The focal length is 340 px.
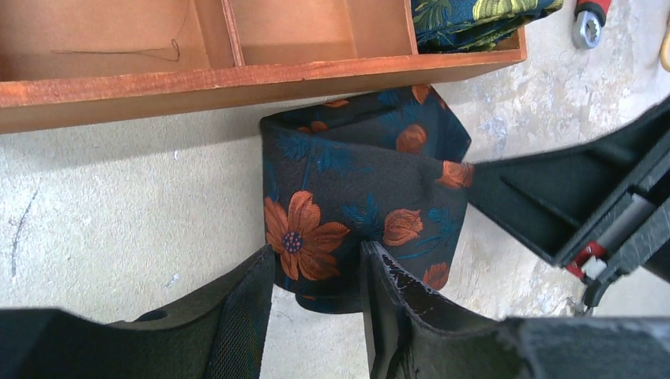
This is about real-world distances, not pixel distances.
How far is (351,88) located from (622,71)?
351 millimetres

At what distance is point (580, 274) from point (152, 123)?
220mm

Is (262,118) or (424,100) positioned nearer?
(262,118)

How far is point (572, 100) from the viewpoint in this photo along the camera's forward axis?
1.028 ft

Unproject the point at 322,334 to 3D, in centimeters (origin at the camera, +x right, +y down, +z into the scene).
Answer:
(-1.0, 8.2, 19.7)

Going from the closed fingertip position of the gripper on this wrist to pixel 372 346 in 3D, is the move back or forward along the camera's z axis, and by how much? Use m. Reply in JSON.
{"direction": "back", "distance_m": 0.030}

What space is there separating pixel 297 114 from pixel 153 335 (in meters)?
0.138

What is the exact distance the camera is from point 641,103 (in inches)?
15.13

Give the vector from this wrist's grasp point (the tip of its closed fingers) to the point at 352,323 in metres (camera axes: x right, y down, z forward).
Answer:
(0.015, 0.055, 0.059)

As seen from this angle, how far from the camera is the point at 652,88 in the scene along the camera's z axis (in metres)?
0.395

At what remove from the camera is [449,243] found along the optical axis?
0.565ft

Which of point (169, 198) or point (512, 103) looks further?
point (512, 103)

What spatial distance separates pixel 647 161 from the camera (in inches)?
6.05

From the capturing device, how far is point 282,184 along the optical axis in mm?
138

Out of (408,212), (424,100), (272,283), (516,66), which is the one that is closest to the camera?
(272,283)

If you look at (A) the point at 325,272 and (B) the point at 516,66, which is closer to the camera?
(A) the point at 325,272

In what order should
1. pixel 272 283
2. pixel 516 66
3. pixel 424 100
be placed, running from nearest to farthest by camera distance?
pixel 272 283
pixel 424 100
pixel 516 66

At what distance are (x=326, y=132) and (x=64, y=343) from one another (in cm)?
14.6

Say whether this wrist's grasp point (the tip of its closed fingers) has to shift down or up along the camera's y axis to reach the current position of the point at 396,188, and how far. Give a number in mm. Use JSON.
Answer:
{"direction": "up", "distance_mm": 27}

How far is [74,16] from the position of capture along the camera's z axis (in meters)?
0.134

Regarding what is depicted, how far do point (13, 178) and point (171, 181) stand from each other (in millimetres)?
55

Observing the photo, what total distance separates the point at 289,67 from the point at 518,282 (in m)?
0.261

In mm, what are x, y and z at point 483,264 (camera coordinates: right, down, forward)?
(111, 55, 262)

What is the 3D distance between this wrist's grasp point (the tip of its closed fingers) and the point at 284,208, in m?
0.026

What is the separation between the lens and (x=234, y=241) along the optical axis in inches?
6.71

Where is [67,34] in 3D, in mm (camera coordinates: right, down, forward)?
(-108, -63, 133)

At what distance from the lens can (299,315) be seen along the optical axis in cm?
18.9
